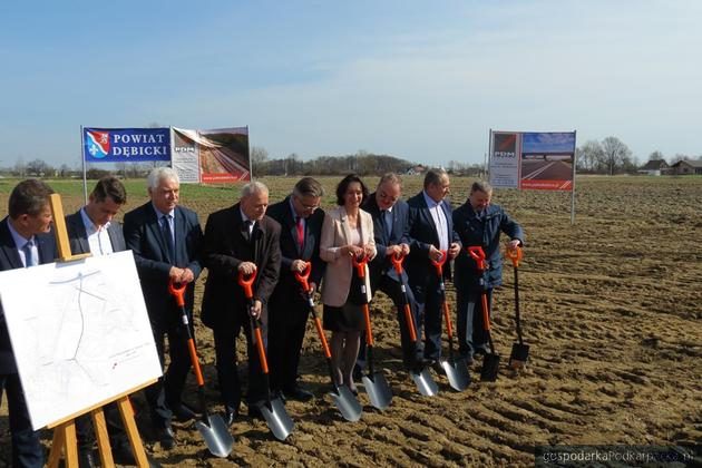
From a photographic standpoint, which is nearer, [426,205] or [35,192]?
[35,192]

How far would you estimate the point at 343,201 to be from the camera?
4484mm

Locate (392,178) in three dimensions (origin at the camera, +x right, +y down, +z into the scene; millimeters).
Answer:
(369, -487, 4930)

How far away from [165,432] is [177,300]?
3.30 ft

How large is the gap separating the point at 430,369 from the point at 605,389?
1.54 meters

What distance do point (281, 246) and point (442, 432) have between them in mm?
1874

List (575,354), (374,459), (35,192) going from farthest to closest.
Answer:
(575,354) → (374,459) → (35,192)

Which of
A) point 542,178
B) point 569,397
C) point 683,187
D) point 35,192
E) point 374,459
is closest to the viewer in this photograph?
point 35,192

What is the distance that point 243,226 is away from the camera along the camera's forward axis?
4.07 m

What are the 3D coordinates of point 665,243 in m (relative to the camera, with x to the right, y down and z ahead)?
(6.96, 0.21, 12.36)

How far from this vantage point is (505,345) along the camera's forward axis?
238 inches

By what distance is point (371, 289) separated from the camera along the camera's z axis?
500 cm

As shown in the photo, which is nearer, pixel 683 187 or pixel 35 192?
pixel 35 192

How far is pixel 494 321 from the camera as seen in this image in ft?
22.4

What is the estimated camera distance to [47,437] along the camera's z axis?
13.5ft

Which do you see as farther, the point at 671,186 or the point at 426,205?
the point at 671,186

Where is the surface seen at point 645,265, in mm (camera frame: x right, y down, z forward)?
(5305, 572, 10055)

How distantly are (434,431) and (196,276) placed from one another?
208 cm

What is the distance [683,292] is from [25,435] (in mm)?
8317

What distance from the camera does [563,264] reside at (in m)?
10.3

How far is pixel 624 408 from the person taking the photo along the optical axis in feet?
14.6

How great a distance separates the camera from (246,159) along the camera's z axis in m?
11.6

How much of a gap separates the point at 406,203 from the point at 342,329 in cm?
143
